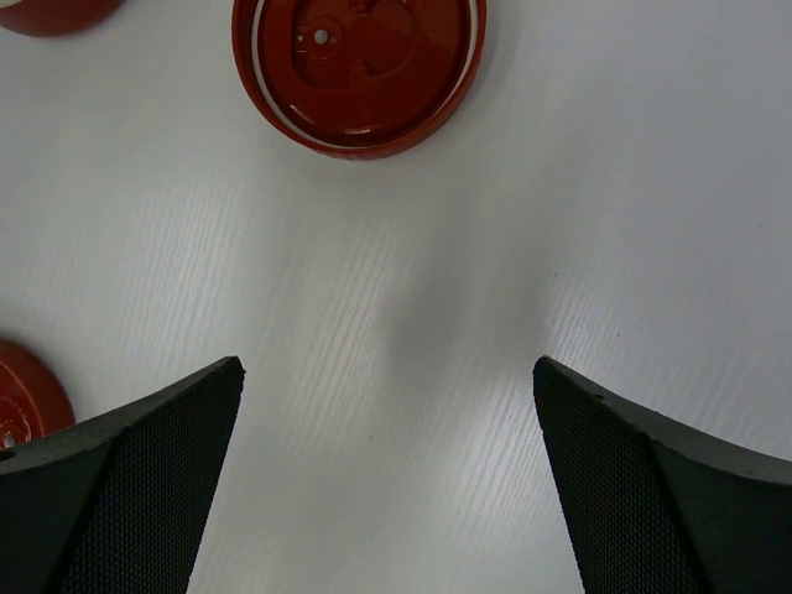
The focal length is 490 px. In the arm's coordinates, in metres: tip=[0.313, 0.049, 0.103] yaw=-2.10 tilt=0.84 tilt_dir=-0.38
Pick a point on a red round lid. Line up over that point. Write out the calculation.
Red round lid: pixel (34, 402)
Going straight down, the gripper lands at: (416, 334)
Error right in the picture ≈ -0.206 m
Error up in the picture ≈ -0.042 m
Picture right, in the arm's axes = (cos(yaw), sin(yaw)) = (cos(-2.10), sin(-2.10)) = (-0.505, -0.863)
Picture up, in the arm's axes = (-sin(yaw), cos(yaw)) = (0.863, -0.505)
Move = error right * picture right + error up * picture up = -0.206 * (-0.505, -0.863) + (-0.042) * (0.863, -0.505) = (0.068, 0.199) m
Target = tip + move = (0.313, 0.049) + (0.068, 0.199) = (0.381, 0.248) m
Distance to move = sqrt(0.068^2 + 0.199^2) = 0.210 m
Lined up already (within 0.02 m)? 0.210 >= 0.02, so no
